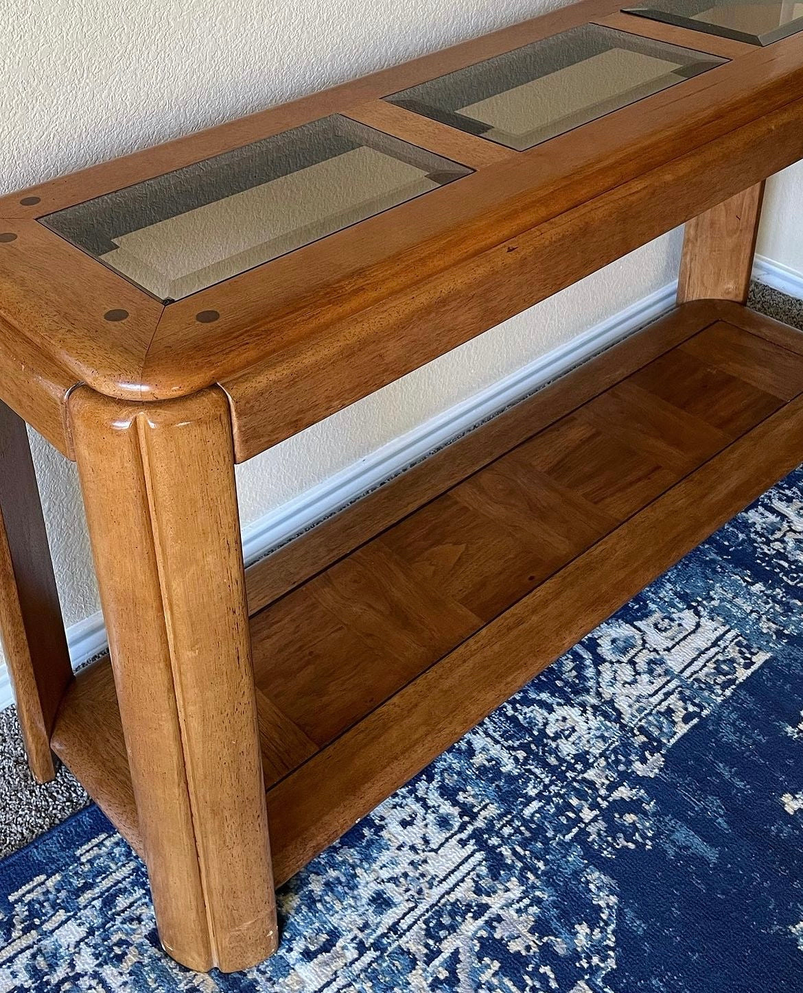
[request] I'm wondering whether the table leg at <181, 665> is less wide than 0.8 feet.
[reply] Yes
[request] What's the spatial distance between the smoked glass insert at <250, 204> and the table leg at <181, 665> (feet)?
[reply] Roughly 1.4 feet.
